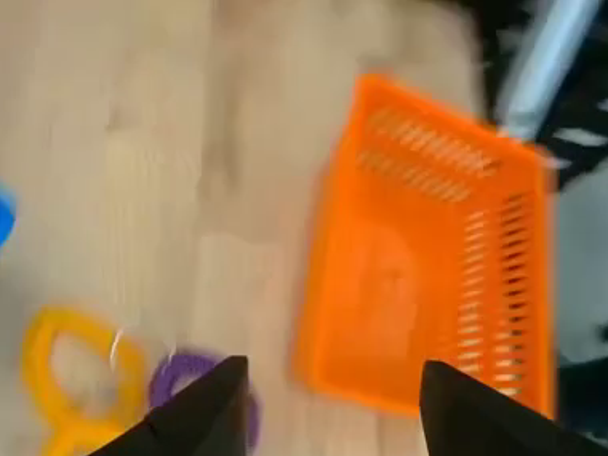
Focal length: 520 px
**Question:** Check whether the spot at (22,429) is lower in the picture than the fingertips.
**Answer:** yes

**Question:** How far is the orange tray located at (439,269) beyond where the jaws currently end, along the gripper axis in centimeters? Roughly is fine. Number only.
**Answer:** 25

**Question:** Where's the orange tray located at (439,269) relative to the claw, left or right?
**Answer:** right

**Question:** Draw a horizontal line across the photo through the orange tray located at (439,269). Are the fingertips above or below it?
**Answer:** below

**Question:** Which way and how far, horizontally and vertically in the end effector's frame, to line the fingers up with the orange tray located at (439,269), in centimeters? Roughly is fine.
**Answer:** right by 10; down by 5

